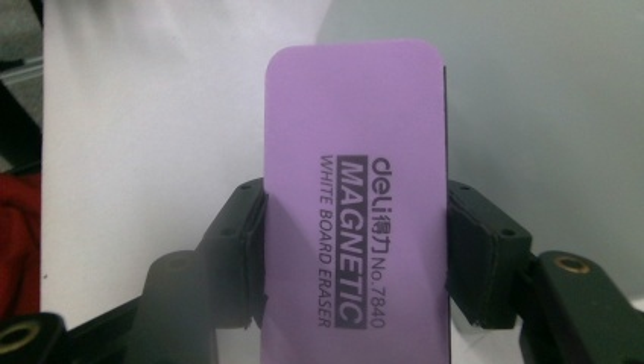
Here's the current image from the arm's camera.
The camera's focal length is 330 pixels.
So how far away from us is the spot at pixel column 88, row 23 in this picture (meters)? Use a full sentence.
The estimated depth of the spot at pixel column 88, row 23 from the camera is 0.26 m.

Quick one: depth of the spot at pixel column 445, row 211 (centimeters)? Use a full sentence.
The distance between the lens and the spot at pixel column 445, row 211 is 8 cm.

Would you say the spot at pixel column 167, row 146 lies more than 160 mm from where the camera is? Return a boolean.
true

